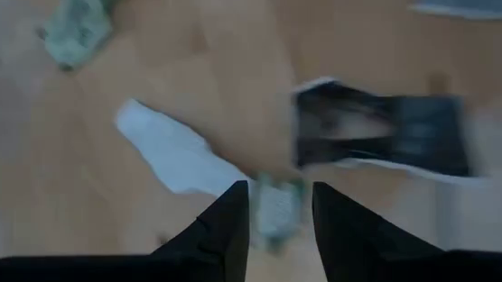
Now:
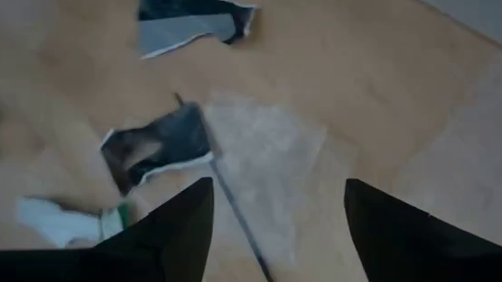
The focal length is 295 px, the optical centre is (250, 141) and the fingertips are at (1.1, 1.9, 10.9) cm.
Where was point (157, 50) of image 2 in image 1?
[446, 6]
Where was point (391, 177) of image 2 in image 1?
out of view
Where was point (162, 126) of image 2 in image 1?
[405, 107]
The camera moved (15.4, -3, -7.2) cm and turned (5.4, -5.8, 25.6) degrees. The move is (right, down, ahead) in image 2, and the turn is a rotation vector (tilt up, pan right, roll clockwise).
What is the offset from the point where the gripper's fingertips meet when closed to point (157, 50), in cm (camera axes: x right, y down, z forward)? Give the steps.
Match in image 1: (446, 6)
Lens distortion: small
Corrected for the turn = (446, 6) rotated by (-5.4, 5.8, -25.6) degrees = (405, -47)
Disparity in x = 405 - 157 = 248 px
Pixels from centre = 405 - 250 = 155 px
Depth = (focal length * move right - pixels from centre * move ahead) / disparity = (295 * 15.4 - 155 * (-7.2)) / 248 = (4543 - (-1116)) / 248 = 5659 / 248 = 22.8 cm
Right of the camera = (x - centre x) * depth / focal length = (157 - 250) * 22.8 / 295 = -7.2 cm
Down from the camera = (y - centre y) * depth / focal length = (50 - 141) * 22.8 / 295 = -7.0 cm
From the fingertips = (right, down, depth) - fingertips = (-7.2, -7.0, 22.8) - (1.1, 1.9, 10.9) = (-8.3, -8.9, 11.9) cm
Between the fingers? no
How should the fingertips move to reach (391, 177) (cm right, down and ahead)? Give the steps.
Match in image 1: out of view, so can't triangulate
Depth by eye: about 18.9 cm
Right of the camera = (x - centre x) * depth / focal length = (391 - 250) * 18.9 / 295 = 9.0 cm
Down from the camera = (y - centre y) * depth / focal length = (177 - 141) * 18.9 / 295 = 2.3 cm
From the fingertips = (right, down, depth) - fingertips = (9.0, 2.3, 18.9) - (1.1, 1.9, 10.9) = (7.9, 0.4, 8.0) cm
Between the fingers? no
